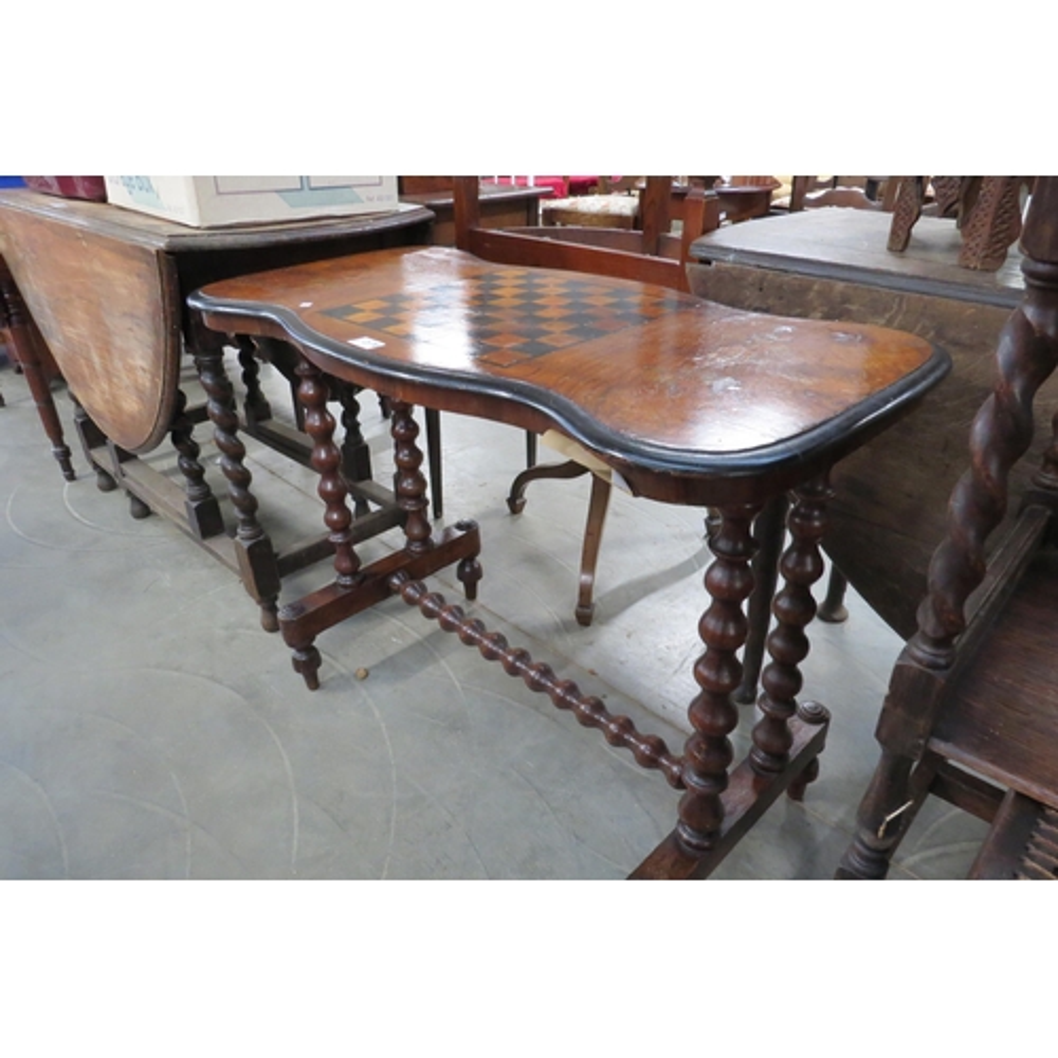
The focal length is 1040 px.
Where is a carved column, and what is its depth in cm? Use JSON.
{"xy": [716, 682], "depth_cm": 125.4}
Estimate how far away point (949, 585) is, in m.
1.09
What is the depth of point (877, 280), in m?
1.44
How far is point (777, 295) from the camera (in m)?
1.54
